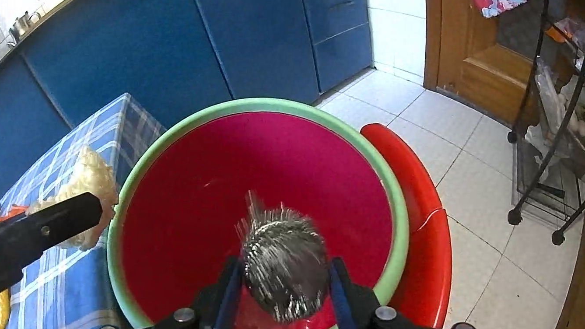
I need the width of the grey steel-wool scouring ball. -> ~3.6 cm
Depth to the red stool, please. -> ~19.2 cm
The grey steel-wool scouring ball — depth? -> ~10.5 cm
